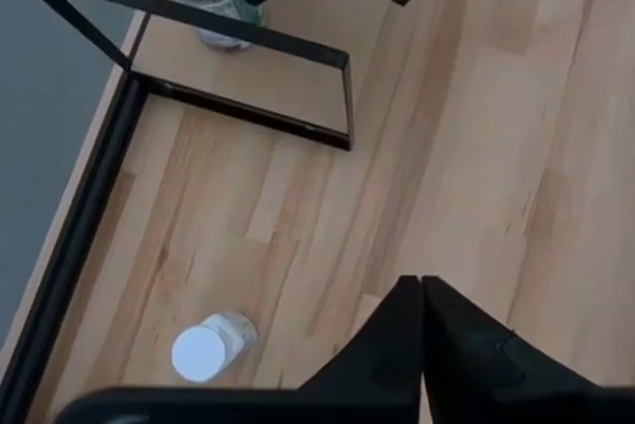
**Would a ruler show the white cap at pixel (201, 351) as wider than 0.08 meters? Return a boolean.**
False

